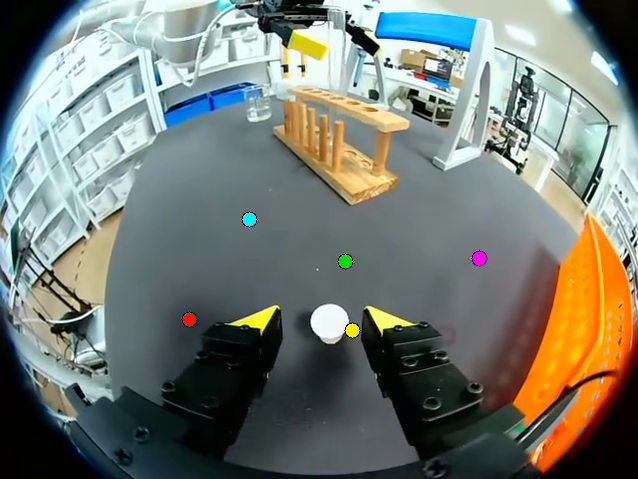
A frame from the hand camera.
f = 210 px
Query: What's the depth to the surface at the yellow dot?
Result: 13.3 cm.
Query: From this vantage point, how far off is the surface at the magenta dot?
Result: Around 16.6 cm.
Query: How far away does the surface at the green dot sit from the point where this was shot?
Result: 17.1 cm from the camera.
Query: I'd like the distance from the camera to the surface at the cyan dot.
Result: Looks like 20.7 cm.
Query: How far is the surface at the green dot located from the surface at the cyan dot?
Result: Roughly 10.7 cm.
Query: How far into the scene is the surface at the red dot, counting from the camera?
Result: The camera is 13.3 cm from the surface at the red dot.
